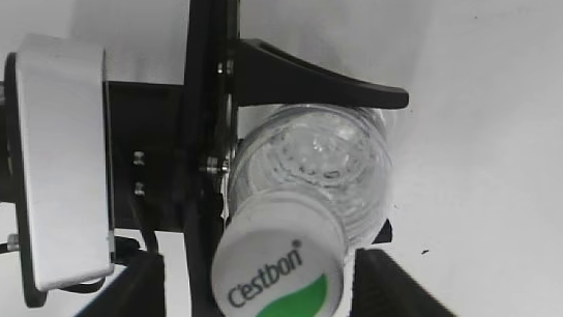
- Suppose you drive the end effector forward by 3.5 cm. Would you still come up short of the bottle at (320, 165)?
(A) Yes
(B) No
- A
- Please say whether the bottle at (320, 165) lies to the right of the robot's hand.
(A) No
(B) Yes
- B
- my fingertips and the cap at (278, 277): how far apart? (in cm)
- 0.6 cm
